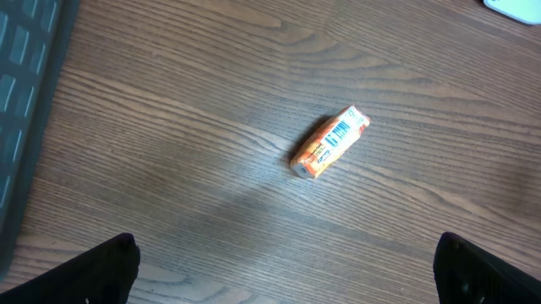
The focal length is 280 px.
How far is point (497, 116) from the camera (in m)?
0.327
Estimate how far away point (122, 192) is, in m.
0.268
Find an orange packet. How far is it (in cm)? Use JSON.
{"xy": [336, 134], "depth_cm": 24.7}
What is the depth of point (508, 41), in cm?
33.6
